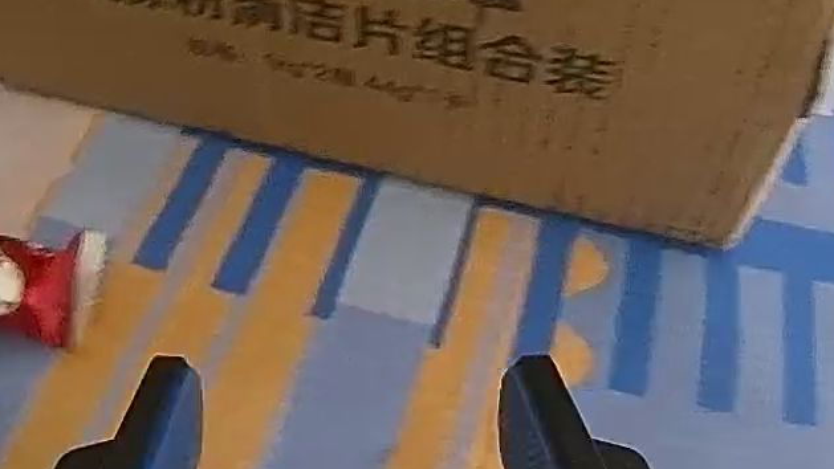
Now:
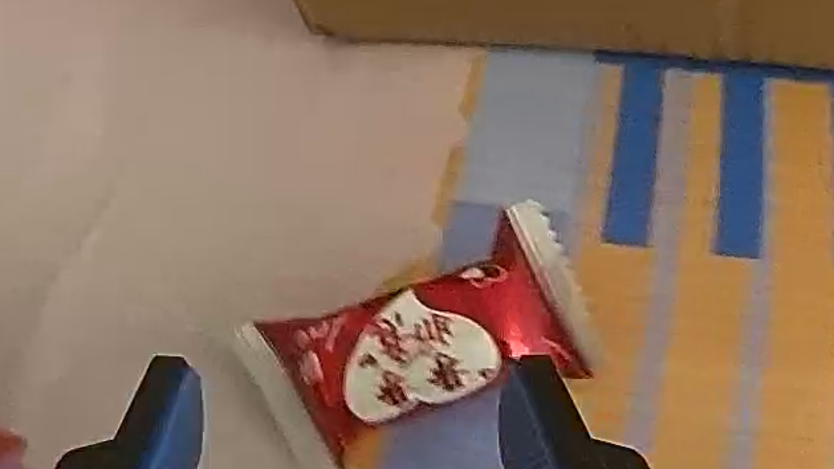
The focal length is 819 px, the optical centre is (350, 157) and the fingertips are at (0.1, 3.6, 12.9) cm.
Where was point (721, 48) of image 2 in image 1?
[270, 136]
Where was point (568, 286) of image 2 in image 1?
[90, 289]
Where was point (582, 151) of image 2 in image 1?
[144, 197]
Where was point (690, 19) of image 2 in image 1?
[241, 109]
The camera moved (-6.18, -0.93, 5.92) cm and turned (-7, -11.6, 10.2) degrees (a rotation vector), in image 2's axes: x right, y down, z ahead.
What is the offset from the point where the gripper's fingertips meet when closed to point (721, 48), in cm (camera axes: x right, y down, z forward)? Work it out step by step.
Match in image 1: (270, 136)
Lens distortion: too large to triangulate
Estimated depth ≈ 16.6 cm
Right of the camera ≈ 8.2 cm
Down from the camera ≈ -2.4 cm
From the fingertips = (right, down, depth) - fingertips = (8.2, -2.4, 16.6) - (0.1, 3.6, 12.9) = (8.1, -6.0, 3.7) cm
If I closed now, would that point be between the fingertips? no
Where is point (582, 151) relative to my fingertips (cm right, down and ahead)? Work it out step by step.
Match in image 1: (144, 197)
Lens distortion: small
With the camera's turn undone = (144, 197) rotated by (7, 11.6, -10.2) degrees = (315, 118)
Shift in x = 315 - 582 = -267 px
Pixels from centre = 315 - 350 = -35 px
Depth = (focal length * move right - pixels from centre * move ahead) / shift = (819 * (-6.18) - (-35) * 5.92) / (-267) = (-5061.42 - (-207.2)) / (-267) = -4854.22 / (-267) = 18.2 cm
Right of the camera = (x - centre x) * depth / focal length = (582 - 350) * 18.2 / 819 = 5.2 cm
Down from the camera = (y - centre y) * depth / focal length = (151 - 157) * 18.2 / 819 = -0.1 cm
From the fingertips = (right, down, depth) - fingertips = (5.2, -0.1, 18.2) - (0.1, 3.6, 12.9) = (5.1, -3.7, 5.3) cm
If I closed now, would that point be between the fingertips? no
